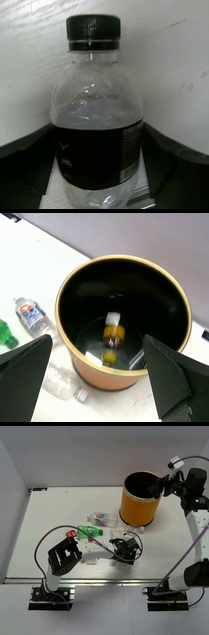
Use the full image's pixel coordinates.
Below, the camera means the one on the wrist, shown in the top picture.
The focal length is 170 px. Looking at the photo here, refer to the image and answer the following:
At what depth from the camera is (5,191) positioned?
0.238 ft

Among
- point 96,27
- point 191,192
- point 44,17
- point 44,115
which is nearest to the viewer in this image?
point 191,192

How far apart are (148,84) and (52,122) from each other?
8.5 centimetres

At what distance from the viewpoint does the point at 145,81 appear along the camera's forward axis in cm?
14.5

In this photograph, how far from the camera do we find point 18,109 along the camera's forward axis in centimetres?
14.2

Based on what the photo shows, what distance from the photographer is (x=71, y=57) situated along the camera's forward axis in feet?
0.428

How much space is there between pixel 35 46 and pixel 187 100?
0.138 metres

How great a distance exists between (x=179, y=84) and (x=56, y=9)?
115 millimetres

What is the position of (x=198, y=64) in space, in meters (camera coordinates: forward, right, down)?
(0.145, 0.080, -0.034)

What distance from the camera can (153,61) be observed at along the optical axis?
14.0cm

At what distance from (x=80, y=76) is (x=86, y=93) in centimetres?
1.1

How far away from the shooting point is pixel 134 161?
125 mm

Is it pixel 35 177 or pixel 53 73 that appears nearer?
pixel 35 177

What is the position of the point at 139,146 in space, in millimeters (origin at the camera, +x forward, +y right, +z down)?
(129, 26, 32)

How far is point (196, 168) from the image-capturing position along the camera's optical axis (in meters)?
0.054

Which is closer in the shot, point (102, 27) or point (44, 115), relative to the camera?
point (102, 27)

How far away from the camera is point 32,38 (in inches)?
4.82

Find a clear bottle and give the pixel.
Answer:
(95, 109)
